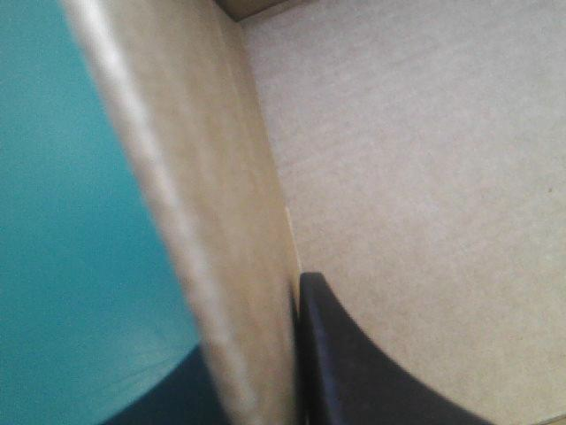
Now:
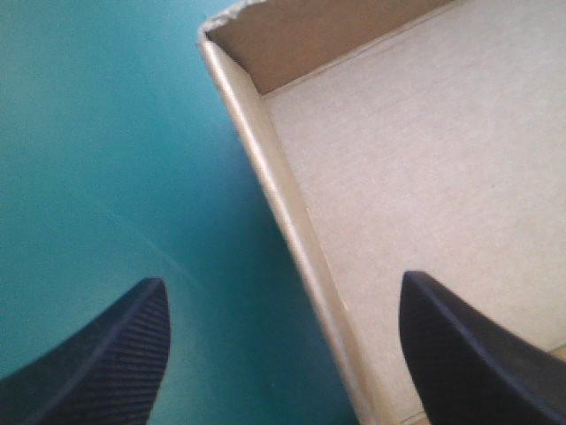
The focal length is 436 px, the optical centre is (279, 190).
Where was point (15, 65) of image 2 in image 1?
[0, 127]
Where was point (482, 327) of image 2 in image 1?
on the gripper
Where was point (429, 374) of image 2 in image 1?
on the gripper
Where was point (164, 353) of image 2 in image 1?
on the gripper
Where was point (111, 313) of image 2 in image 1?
on the gripper
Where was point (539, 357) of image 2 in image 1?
on the gripper
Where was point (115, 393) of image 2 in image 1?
on the gripper
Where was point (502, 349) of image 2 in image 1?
on the gripper
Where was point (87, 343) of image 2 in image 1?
on the gripper
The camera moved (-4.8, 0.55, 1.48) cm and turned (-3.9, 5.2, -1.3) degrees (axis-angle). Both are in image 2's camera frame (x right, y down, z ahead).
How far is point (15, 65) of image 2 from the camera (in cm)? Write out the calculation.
In image 1: (0, 127)
Lens distortion: small
With the camera's turn undone = (0, 127) rotated by (3.9, -5.2, 1.3) degrees = (-62, 84)
Parallax in x = -62 - 15 = -77 px
Pixels from centre = -62 - 279 = -341 px
Depth = (focal length · move right - pixels from centre · move ahead) / parallax = (436 · (-4.8) - (-341) · 1.48) / (-77) = (-2092.8 - (-504.68)) / (-77) = -1588.12 / (-77) = 20.6 cm
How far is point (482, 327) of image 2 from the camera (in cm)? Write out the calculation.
In image 1: it moves with the camera, so can't triangulate
Estimated depth ≈ 8.7 cm
